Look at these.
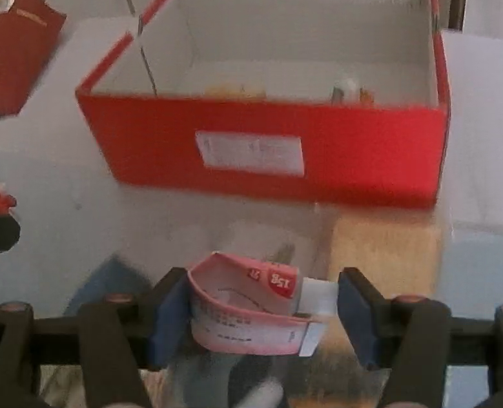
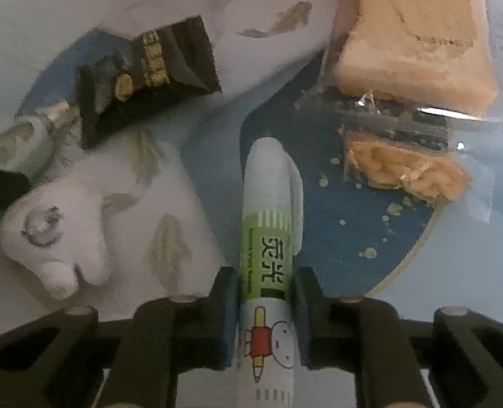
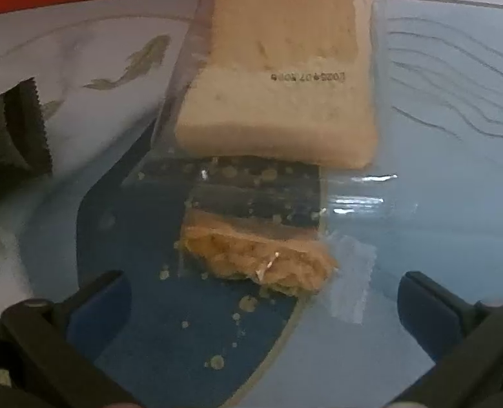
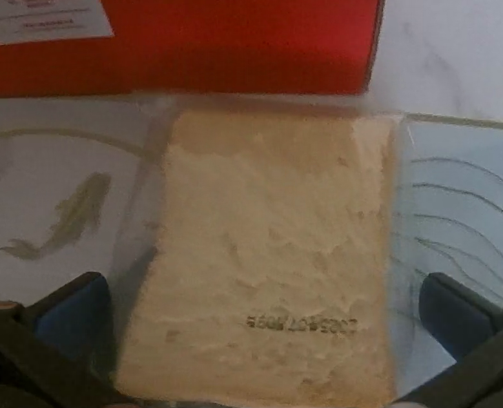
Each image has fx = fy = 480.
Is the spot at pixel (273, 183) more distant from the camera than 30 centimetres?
Nope.
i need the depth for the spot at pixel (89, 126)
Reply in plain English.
The estimated depth of the spot at pixel (89, 126) from the camera is 19.7 centimetres.
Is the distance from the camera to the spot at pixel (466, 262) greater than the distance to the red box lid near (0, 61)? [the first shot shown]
Nope.
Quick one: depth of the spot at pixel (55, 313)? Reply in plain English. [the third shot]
The camera sees the spot at pixel (55, 313) at a depth of 9.6 centimetres.
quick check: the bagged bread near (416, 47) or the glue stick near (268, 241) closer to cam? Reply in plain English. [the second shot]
Checking the bagged bread near (416, 47) against the glue stick near (268, 241), the one with less depth is the glue stick.
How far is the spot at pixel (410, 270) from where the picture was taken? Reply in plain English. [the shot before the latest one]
The spot at pixel (410, 270) has a depth from the camera of 16.7 centimetres.
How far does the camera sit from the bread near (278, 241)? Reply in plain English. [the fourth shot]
The bread near (278, 241) is at a depth of 14.0 centimetres.
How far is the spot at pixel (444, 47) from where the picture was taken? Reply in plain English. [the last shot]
The depth of the spot at pixel (444, 47) is 20.5 centimetres.
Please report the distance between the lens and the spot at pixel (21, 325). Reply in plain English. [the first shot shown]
The spot at pixel (21, 325) has a depth from the camera of 8.2 centimetres.
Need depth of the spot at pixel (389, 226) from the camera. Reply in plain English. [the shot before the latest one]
The z-distance from the camera to the spot at pixel (389, 226) is 17.6 centimetres.
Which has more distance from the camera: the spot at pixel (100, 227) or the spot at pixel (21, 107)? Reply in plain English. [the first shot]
As for the spot at pixel (21, 107) and the spot at pixel (100, 227), the farther away is the spot at pixel (21, 107).
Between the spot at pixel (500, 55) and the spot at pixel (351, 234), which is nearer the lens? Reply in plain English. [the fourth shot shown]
Depth-wise, of the spot at pixel (351, 234) and the spot at pixel (500, 55), the nearer is the spot at pixel (351, 234).
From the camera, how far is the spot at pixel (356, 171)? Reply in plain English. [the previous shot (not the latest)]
The distance from the camera to the spot at pixel (356, 171) is 18.6 centimetres.
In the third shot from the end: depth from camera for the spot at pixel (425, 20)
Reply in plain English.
The spot at pixel (425, 20) has a depth from the camera of 22.7 centimetres.
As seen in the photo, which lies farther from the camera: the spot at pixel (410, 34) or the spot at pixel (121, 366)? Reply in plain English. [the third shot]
Of the pair the spot at pixel (410, 34) and the spot at pixel (121, 366), the one farther out is the spot at pixel (410, 34).
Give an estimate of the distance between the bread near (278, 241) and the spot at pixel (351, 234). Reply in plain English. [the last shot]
The bread near (278, 241) and the spot at pixel (351, 234) are 2.2 centimetres apart.
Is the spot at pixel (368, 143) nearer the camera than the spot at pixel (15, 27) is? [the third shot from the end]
Yep.
